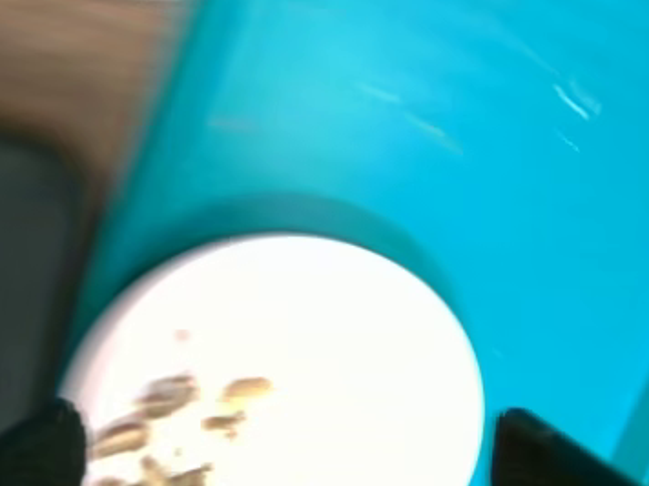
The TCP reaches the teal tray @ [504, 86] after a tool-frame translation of 9.9 centimeters right, 0.9 centimeters up and 20.0 centimeters forward.
